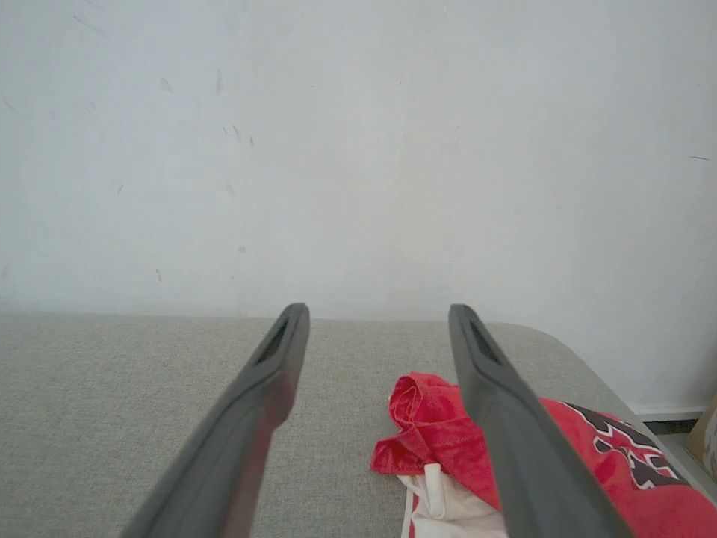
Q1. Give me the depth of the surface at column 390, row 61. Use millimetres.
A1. The camera is 450 millimetres from the surface at column 390, row 61.

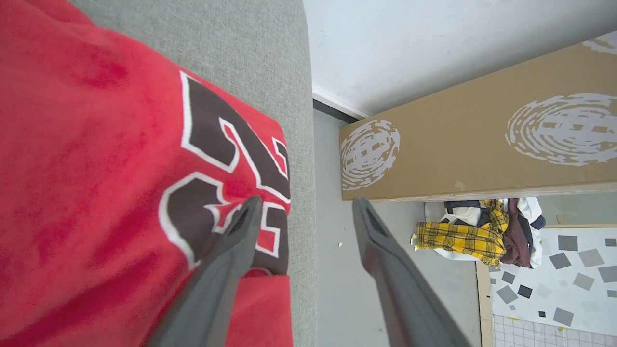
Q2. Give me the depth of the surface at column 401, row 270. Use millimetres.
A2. The camera is 68 millimetres from the surface at column 401, row 270.

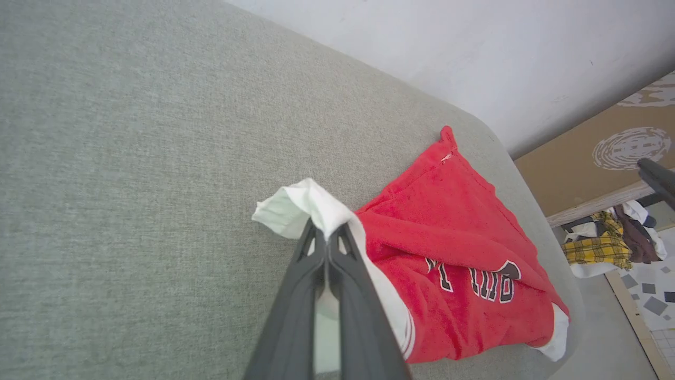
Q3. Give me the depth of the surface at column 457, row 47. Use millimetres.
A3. The camera is 589 millimetres from the surface at column 457, row 47.

